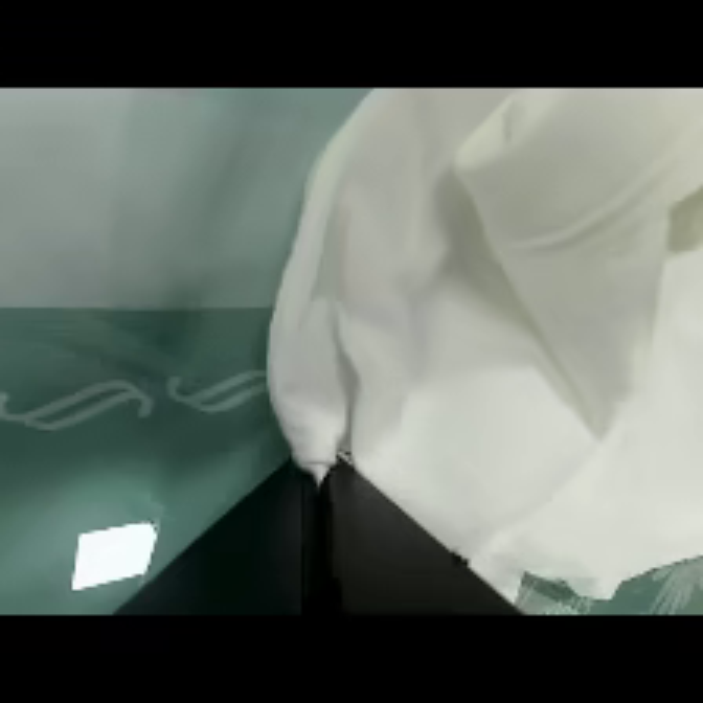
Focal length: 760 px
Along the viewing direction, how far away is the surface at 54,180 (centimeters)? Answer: approx. 12.7 cm
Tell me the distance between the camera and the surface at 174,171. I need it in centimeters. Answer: approx. 13.8 cm
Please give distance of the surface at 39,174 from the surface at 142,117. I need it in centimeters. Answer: approx. 2.0 cm
